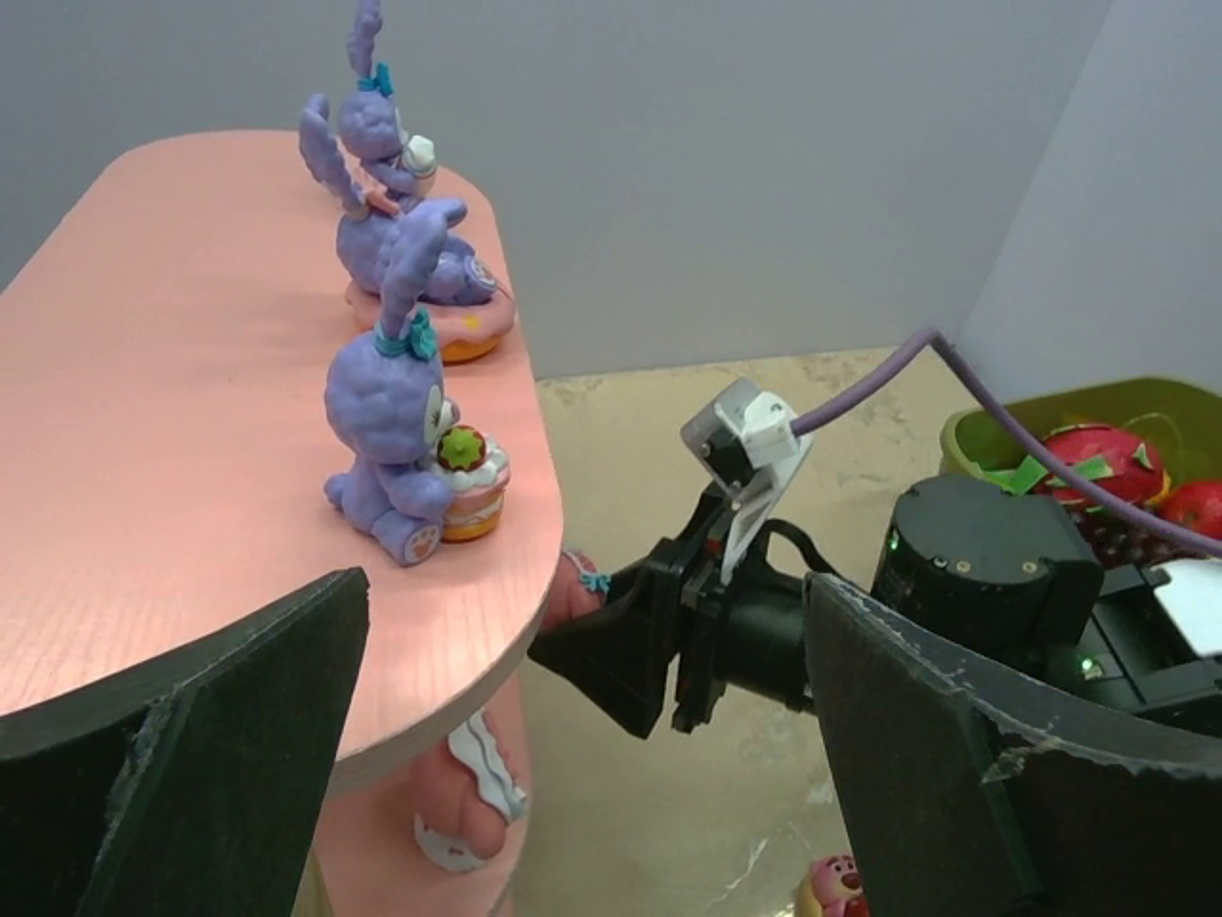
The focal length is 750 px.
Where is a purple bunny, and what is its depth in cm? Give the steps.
Location: (388, 409)
Edge pixels: (327, 383), (442, 383)
Size in pixels = 442 - 327 = 115 px
Physical size: about 2.7 cm
Distance = focal length * physical size / size in pixels = 750 * 2.7 / 115 = 17.6 cm
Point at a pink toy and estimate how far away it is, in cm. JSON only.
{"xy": [833, 874], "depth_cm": 46.7}
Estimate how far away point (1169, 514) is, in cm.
74.1
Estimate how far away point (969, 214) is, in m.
0.994
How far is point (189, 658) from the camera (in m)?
0.097
